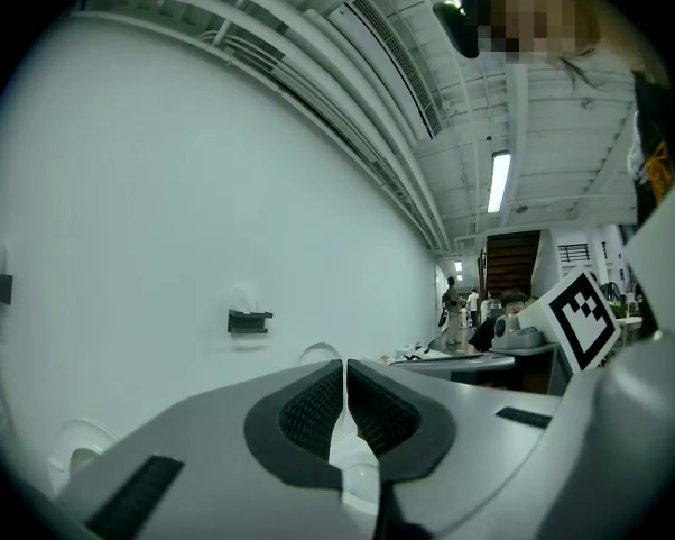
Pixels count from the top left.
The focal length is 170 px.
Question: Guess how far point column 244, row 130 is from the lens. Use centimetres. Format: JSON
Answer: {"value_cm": 74.7}

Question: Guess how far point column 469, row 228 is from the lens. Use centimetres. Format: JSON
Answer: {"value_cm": 304.5}

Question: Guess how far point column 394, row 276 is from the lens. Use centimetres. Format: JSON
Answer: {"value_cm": 205.4}

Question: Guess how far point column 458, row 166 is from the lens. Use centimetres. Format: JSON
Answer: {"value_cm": 180.3}

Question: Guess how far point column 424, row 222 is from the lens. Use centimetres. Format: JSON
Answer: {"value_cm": 282.9}

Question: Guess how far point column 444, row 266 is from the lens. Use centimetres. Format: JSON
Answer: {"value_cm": 408.9}

